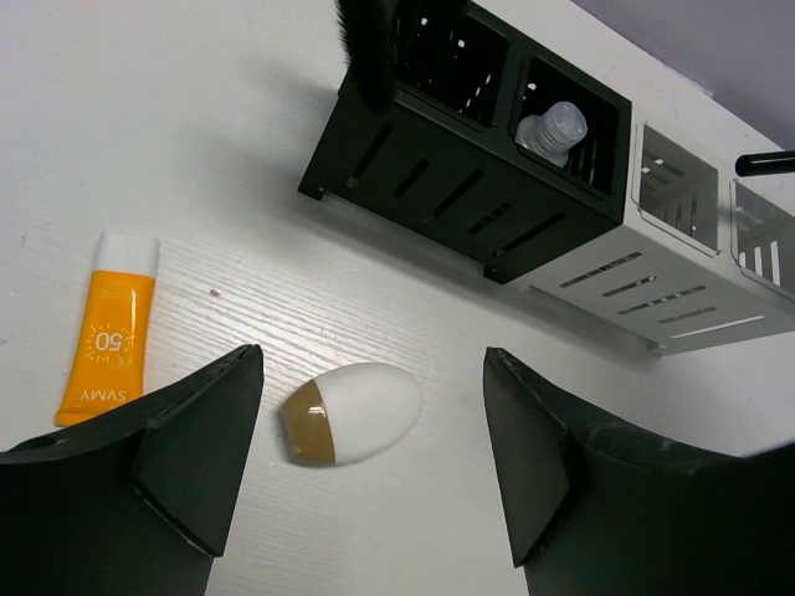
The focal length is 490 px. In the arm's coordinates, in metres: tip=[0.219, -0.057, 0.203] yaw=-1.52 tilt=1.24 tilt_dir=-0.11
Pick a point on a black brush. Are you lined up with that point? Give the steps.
Black brush: pixel (365, 31)
Spot straight below the gripper: (259, 413)
Gap right in the picture ~ 0.005 m
Gap up in the picture ~ 0.157 m
Picture right, in the arm's axes = (cos(yaw), sin(yaw)) = (cos(-1.52), sin(-1.52)) = (0.051, -0.999)
Picture up, in the arm's axes = (-sin(yaw), cos(yaw)) = (0.999, 0.051)
Move = gap right * picture right + gap up * picture up = 0.005 * (0.051, -0.999) + 0.157 * (0.999, 0.051) = (0.157, 0.003) m
Goal = tip + move = (0.219, -0.057) + (0.157, 0.003) = (0.376, -0.054) m
Distance to move = sqrt(0.157**2 + 0.003**2) = 0.157 m
Lined up (within 0.02 m)? 0.157 >= 0.02, so no
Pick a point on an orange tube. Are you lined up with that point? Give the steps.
Orange tube: pixel (106, 378)
Spot straight below the gripper: (259, 413)
Gap right in the picture ~ -0.090 m
Gap up in the picture ~ 0.015 m
Picture right, in the arm's axes = (cos(yaw), sin(yaw)) = (cos(-1.52), sin(-1.52)) = (0.051, -0.999)
Picture up, in the arm's axes = (-sin(yaw), cos(yaw)) = (0.999, 0.051)
Move = gap right * picture right + gap up * picture up = -0.090 * (0.051, -0.999) + 0.015 * (0.999, 0.051) = (0.010, 0.091) m
Goal = tip + move = (0.219, -0.057) + (0.010, 0.091) = (0.229, 0.034) m
Distance to move = sqrt(0.010**2 + 0.091**2) = 0.092 m
Lined up (within 0.02 m)? 0.092 >= 0.02, so no
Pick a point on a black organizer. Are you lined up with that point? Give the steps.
Black organizer: pixel (437, 164)
Spot straight below the gripper: (259, 413)
Gap right in the picture ~ 0.076 m
Gap up in the picture ~ 0.142 m
Picture right, in the arm's axes = (cos(yaw), sin(yaw)) = (cos(-1.52), sin(-1.52)) = (0.051, -0.999)
Picture up, in the arm's axes = (-sin(yaw), cos(yaw)) = (0.999, 0.051)
Move = gap right * picture right + gap up * picture up = 0.076 * (0.051, -0.999) + 0.142 * (0.999, 0.051) = (0.146, -0.069) m
Goal = tip + move = (0.219, -0.057) + (0.146, -0.069) = (0.365, -0.126) m
Distance to move = sqrt(0.146**2 + (-0.069)**2) = 0.161 m
Lined up (within 0.02 m)? 0.161 >= 0.02, so no
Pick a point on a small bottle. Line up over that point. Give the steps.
Small bottle: pixel (548, 135)
Spot straight below the gripper: (259, 413)
Gap right in the picture ~ 0.136 m
Gap up in the picture ~ 0.160 m
Picture right, in the arm's axes = (cos(yaw), sin(yaw)) = (cos(-1.52), sin(-1.52)) = (0.051, -0.999)
Picture up, in the arm's axes = (-sin(yaw), cos(yaw)) = (0.999, 0.051)
Move = gap right * picture right + gap up * picture up = 0.136 * (0.051, -0.999) + 0.160 * (0.999, 0.051) = (0.167, -0.128) m
Goal = tip + move = (0.219, -0.057) + (0.167, -0.128) = (0.386, -0.185) m
Distance to move = sqrt(0.167**2 + (-0.128)**2) = 0.210 m
Lined up already (within 0.02 m)? 0.210 >= 0.02, so no
